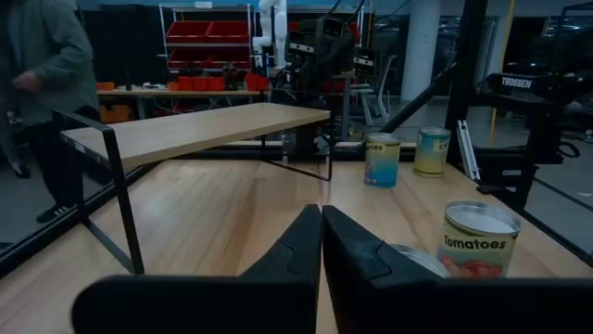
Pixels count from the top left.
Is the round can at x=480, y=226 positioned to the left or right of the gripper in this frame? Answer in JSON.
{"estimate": "right"}
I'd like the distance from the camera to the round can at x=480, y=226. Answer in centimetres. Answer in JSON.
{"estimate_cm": 29.3}
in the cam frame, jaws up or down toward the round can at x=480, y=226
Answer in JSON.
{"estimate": "down"}
